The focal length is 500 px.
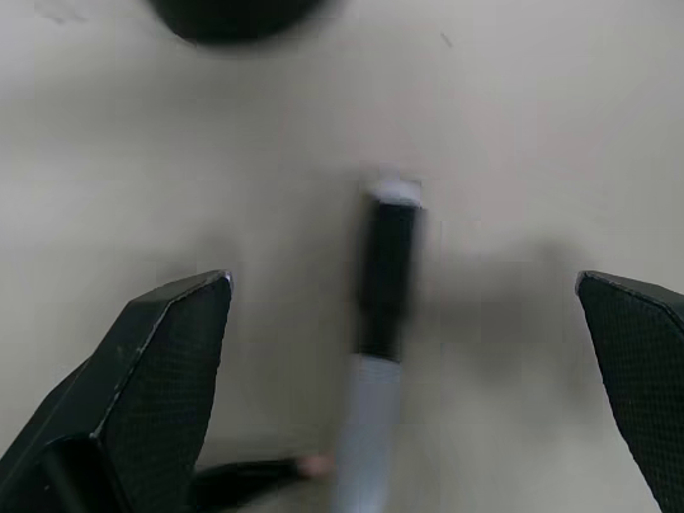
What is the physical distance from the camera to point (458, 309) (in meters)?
0.113

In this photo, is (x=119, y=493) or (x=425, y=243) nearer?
(x=119, y=493)

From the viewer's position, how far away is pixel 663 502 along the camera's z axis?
0.072 m

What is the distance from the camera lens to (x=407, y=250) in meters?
0.116

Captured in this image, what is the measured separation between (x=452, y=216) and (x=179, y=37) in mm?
95

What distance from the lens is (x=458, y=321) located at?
11.2cm

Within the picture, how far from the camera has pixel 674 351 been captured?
0.227 feet

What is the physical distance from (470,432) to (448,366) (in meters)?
0.014

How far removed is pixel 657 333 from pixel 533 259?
4.4 centimetres

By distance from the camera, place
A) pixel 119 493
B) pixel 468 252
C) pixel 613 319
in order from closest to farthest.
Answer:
1. pixel 119 493
2. pixel 613 319
3. pixel 468 252

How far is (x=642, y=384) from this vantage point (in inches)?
3.04

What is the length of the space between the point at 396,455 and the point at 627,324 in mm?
53

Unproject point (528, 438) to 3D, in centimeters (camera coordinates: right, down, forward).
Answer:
(3.8, 3.7, 10.0)

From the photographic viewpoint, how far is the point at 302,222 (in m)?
0.122

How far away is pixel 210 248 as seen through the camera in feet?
0.396

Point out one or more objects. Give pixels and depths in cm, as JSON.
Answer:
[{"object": "marker", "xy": [378, 357], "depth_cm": 11.1}]

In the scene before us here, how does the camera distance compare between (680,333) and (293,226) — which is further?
(293,226)

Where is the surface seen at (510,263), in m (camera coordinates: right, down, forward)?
(0.040, 0.002, 0.115)
